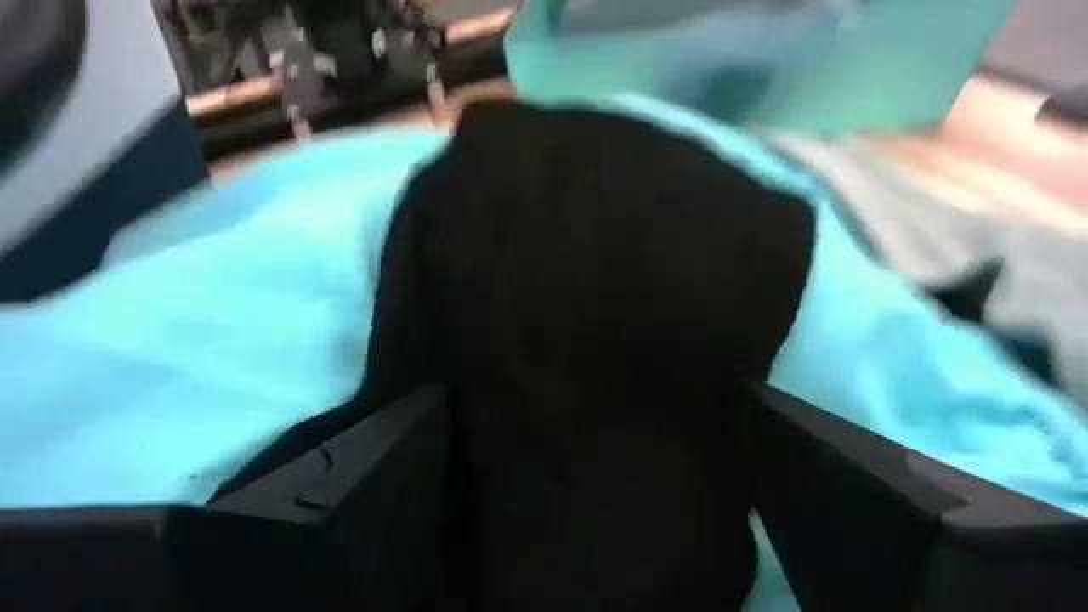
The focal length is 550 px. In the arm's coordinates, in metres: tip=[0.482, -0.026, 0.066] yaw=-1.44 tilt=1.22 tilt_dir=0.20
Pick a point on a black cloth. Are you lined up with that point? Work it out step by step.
Black cloth: at (594, 323)
Going straight down, the gripper lands at: (598, 407)
Offset right in the picture ≈ 0.001 m
Offset up in the picture ≈ 0.011 m
Picture right, in the arm's axes = (cos(yaw), sin(yaw)) = (cos(-1.44), sin(-1.44)) = (0.130, -0.991)
Picture up, in the arm's axes = (-sin(yaw), cos(yaw)) = (0.991, 0.130)
Move = offset right × picture right + offset up × picture up = 0.001 × (0.130, -0.991) + 0.011 × (0.991, 0.130) = (0.011, 0.000) m
Goal = tip + move = (0.482, -0.026) + (0.011, 0.000) = (0.493, -0.026) m
Distance to move = √(0.011² + 0.000²) = 0.011 m
Lined up (within 0.02 m)? 0.011 < 0.02, so yes
